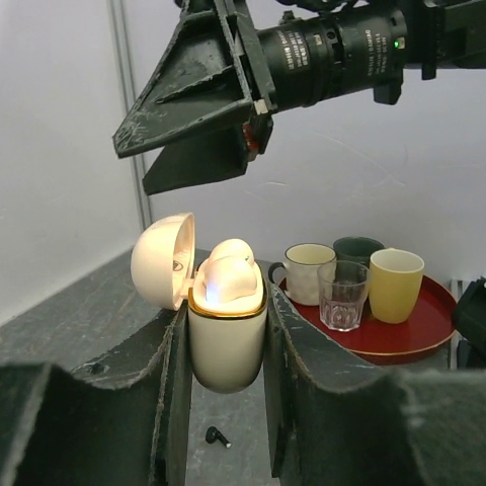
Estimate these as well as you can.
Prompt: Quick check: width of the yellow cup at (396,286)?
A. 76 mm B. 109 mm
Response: A

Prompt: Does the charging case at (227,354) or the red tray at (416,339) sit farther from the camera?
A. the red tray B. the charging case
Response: A

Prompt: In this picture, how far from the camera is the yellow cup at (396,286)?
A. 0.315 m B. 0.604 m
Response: B

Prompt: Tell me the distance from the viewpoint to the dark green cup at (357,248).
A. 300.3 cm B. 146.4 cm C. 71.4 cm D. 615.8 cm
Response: C

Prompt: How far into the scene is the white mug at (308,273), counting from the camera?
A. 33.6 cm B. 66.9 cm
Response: B

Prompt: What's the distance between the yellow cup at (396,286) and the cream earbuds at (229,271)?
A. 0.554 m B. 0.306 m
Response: A

